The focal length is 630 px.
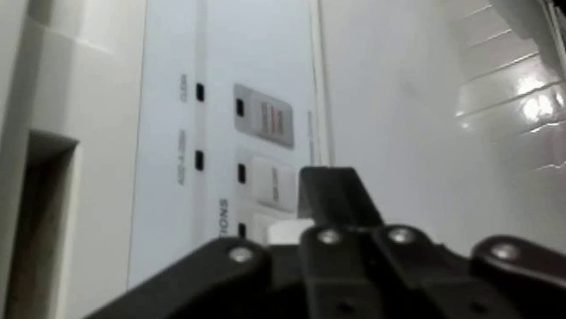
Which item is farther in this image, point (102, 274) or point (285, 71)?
point (285, 71)

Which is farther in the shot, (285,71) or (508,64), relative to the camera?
(508,64)

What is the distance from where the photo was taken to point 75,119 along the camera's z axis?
15.2 cm

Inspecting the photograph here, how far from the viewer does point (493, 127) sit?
16.72 inches

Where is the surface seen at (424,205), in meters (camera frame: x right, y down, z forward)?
(0.064, 0.021, 0.297)

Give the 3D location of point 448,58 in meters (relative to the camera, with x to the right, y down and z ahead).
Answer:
(0.098, -0.061, 0.389)

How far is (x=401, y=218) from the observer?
27.5cm

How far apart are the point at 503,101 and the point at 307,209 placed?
0.35 m

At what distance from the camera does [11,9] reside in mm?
129

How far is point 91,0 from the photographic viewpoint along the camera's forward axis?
16.8 centimetres

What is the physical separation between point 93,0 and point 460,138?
251 millimetres

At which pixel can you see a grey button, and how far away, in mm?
[265, 115], 201 mm

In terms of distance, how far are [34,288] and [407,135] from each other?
204mm

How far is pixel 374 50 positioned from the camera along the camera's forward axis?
0.30 m

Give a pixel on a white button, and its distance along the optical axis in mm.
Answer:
(270, 184), 191 mm

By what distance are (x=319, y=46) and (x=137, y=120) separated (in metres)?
0.09

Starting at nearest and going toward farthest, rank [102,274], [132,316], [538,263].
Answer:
[132,316]
[538,263]
[102,274]

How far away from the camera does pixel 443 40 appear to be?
0.39m

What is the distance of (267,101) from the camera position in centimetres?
20.4
